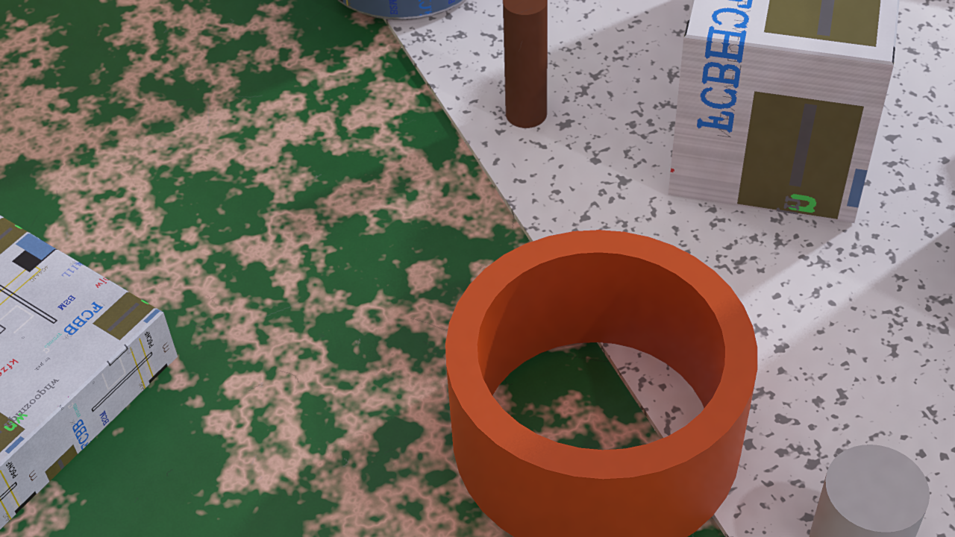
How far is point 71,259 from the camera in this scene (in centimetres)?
50.2

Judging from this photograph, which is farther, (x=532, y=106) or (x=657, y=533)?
(x=532, y=106)

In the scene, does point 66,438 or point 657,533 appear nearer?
point 657,533

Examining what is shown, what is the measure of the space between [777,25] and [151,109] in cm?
25.9

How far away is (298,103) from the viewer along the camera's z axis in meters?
0.589

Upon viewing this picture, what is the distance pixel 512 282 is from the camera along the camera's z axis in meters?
0.458

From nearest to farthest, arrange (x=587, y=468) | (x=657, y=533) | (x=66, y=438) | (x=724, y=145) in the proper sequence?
1. (x=587, y=468)
2. (x=657, y=533)
3. (x=66, y=438)
4. (x=724, y=145)

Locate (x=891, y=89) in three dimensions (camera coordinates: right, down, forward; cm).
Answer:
(16.7, -7.2, 57.9)

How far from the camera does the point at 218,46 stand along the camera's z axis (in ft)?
2.014

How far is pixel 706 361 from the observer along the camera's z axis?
0.466m

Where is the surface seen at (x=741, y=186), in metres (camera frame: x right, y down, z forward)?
(0.098, -0.031, 0.531)

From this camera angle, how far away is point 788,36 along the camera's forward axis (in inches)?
18.98

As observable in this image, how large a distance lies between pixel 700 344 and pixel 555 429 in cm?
5.7

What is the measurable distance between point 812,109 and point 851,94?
0.050ft

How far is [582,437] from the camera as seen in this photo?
1.570ft

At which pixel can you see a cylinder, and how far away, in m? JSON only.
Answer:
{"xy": [525, 61], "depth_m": 0.544}

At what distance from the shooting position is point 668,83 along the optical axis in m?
0.585

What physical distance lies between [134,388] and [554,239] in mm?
154
